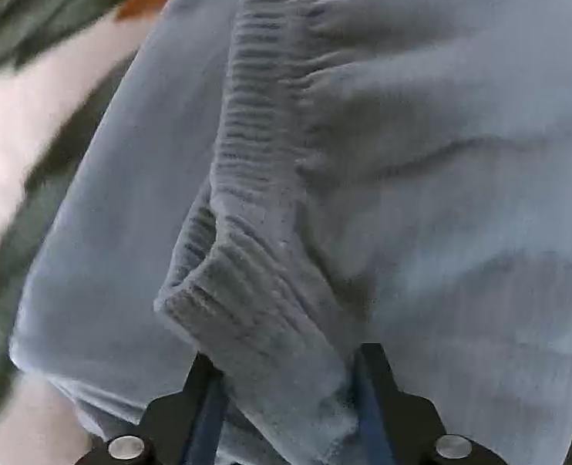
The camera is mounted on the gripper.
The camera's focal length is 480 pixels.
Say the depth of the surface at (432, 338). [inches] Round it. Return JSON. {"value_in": 5}
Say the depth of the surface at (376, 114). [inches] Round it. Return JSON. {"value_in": 5}
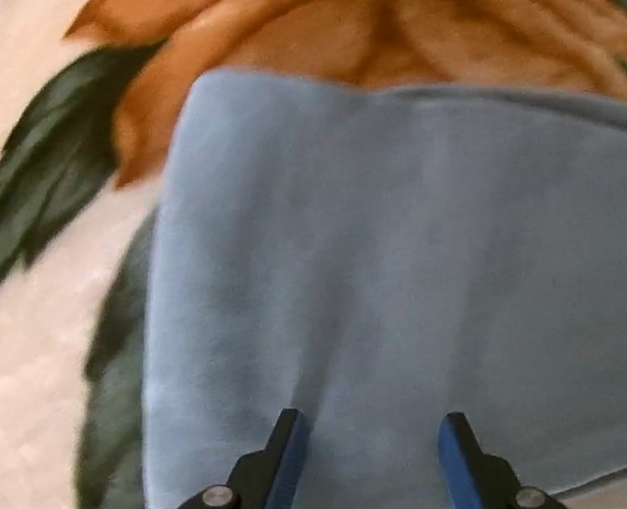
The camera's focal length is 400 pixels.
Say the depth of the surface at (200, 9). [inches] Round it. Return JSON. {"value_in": 10}
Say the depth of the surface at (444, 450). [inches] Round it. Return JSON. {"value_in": 4}
